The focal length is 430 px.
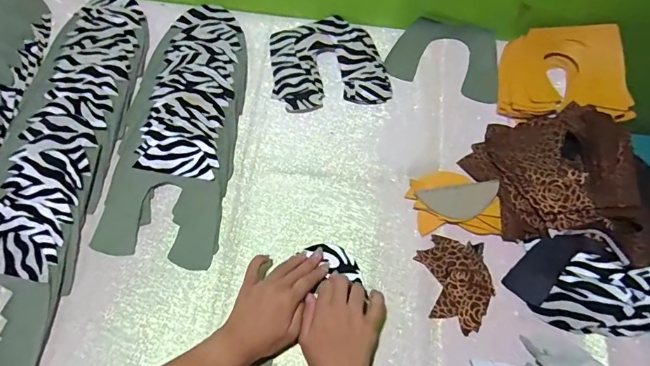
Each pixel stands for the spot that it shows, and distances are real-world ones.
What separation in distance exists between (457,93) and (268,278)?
0.384 meters

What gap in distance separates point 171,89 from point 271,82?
145mm

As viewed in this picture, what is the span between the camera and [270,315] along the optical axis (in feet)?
1.514

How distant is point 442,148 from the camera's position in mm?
603

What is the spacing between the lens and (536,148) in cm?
56.9

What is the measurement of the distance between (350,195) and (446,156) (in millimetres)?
145

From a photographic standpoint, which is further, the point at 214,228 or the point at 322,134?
the point at 322,134

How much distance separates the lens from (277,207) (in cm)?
56.5

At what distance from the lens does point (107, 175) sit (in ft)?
1.827

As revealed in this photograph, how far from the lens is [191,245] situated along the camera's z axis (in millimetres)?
533

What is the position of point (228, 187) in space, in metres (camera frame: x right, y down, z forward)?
(-0.129, 0.006, 0.565)

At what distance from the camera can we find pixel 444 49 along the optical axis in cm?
66.6

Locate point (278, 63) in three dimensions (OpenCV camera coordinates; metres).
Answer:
(-0.071, -0.181, 0.637)

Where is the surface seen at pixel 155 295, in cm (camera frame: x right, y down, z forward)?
(-20.4, 13.5, 50.9)

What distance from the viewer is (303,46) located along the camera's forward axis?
64.2 cm

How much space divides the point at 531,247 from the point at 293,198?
300mm

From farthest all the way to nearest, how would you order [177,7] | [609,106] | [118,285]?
[177,7]
[609,106]
[118,285]

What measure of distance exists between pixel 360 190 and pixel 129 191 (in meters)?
0.307

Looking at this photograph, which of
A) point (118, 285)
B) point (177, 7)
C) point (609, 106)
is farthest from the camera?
point (177, 7)

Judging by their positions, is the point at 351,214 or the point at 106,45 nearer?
the point at 351,214

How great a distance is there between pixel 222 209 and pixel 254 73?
0.709ft

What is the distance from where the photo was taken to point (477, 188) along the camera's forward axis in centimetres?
56.5
